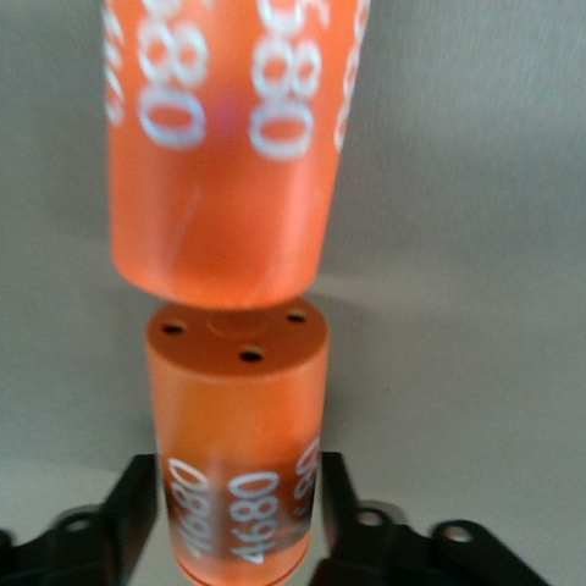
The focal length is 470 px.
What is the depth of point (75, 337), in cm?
14.2
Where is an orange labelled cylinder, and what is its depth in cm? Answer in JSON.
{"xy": [237, 403], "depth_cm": 10.4}
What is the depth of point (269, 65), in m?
0.07
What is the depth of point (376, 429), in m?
0.16
